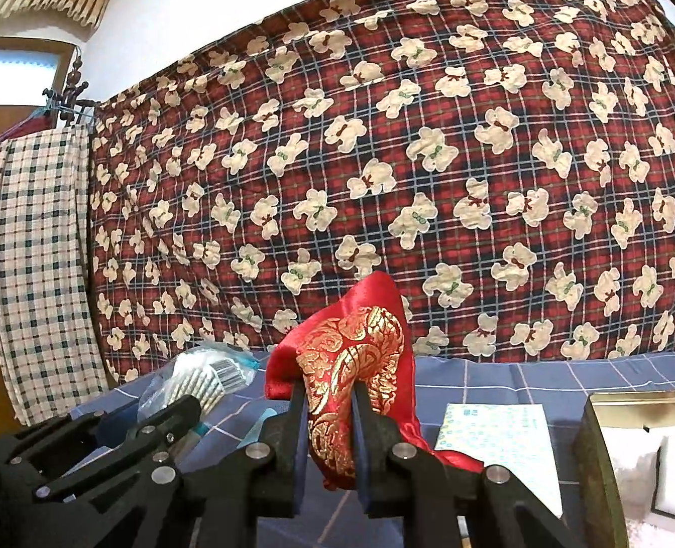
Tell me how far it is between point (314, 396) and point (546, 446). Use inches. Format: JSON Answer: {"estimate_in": 7.0}
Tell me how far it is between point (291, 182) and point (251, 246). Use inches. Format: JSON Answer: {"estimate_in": 5.4}
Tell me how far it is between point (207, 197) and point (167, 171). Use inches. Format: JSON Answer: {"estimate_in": 6.2}
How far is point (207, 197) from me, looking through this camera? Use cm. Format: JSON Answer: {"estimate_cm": 56.9}
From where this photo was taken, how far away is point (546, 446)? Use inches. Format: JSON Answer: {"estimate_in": 6.0}
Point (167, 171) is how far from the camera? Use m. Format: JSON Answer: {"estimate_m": 0.606}
